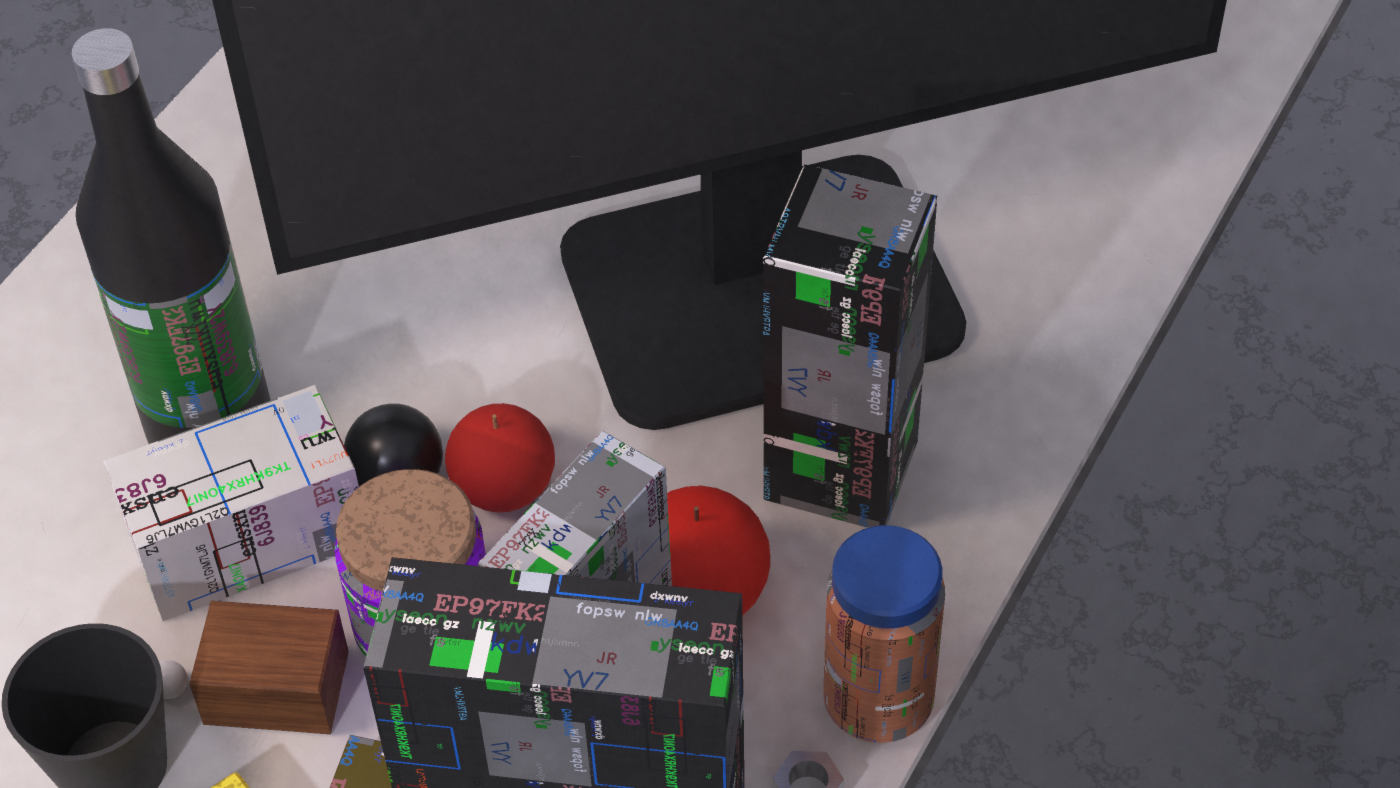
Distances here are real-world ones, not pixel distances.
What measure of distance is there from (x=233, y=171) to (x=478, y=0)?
15.00 inches

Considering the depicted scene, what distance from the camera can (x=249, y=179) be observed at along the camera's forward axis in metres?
1.595

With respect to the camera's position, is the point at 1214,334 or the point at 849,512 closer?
the point at 849,512

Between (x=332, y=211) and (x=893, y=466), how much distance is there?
0.339 meters

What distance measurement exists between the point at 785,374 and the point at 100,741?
41.7cm

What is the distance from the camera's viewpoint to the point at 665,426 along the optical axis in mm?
1461

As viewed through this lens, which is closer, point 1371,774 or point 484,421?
point 484,421

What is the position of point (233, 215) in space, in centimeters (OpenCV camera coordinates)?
(-29.5, -11.3, 157.6)

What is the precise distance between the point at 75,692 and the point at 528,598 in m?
0.316

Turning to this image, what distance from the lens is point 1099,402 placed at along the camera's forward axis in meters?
1.470

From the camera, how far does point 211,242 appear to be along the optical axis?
1.330 metres

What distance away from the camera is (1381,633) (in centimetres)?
213.7

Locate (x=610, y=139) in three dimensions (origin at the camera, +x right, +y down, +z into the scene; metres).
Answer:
(-0.050, -0.141, 1.379)

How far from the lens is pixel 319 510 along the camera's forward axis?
4.511 feet

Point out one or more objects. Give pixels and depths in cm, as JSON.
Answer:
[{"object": "box", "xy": [234, 500], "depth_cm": 134.8}, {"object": "monitor", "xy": [634, 113], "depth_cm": 136.9}]

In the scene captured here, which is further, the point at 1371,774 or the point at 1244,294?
the point at 1244,294

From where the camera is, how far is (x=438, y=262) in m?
1.548

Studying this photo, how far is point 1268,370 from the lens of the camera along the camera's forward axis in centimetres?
231.6
